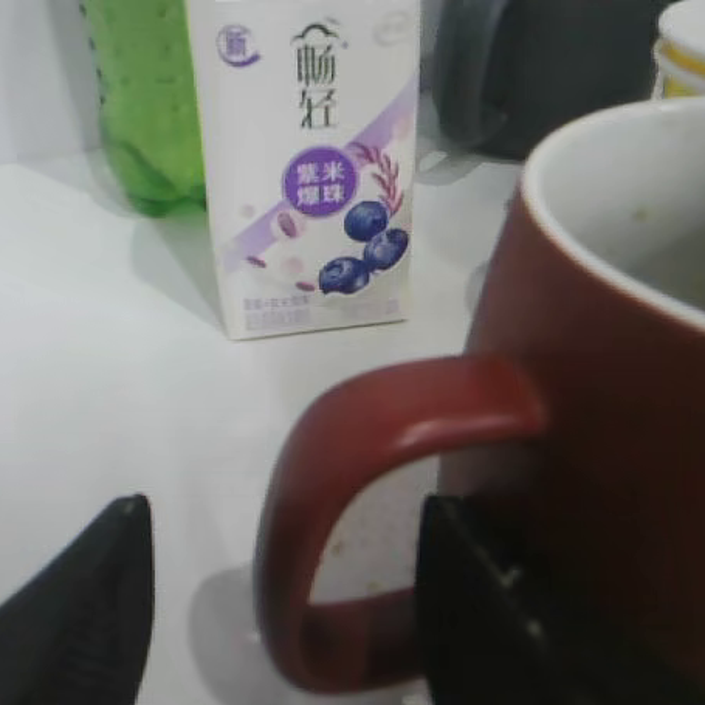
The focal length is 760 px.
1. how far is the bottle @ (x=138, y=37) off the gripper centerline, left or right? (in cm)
My estimate is 4.6 centimetres left.
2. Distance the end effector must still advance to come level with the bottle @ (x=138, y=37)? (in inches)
6.9 inches along the approach axis.
